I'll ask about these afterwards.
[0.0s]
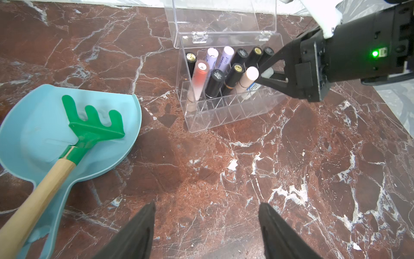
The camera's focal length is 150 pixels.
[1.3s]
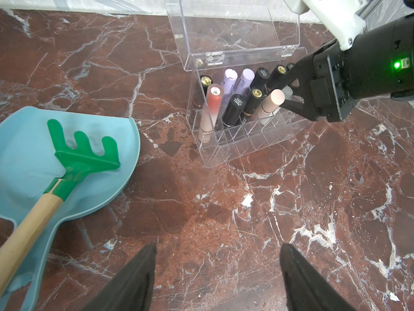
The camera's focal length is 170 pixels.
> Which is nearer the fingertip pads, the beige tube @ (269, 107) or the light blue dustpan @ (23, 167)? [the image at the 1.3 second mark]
It's the beige tube.
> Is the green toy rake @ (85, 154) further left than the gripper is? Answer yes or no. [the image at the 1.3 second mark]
yes
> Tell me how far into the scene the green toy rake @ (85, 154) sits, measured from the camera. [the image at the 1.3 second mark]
The camera is 201 millimetres from the green toy rake @ (85, 154).
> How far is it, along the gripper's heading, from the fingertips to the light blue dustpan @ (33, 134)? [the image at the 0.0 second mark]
Approximately 102 millimetres.
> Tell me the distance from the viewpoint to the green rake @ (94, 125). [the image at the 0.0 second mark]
I'd estimate 197 millimetres.
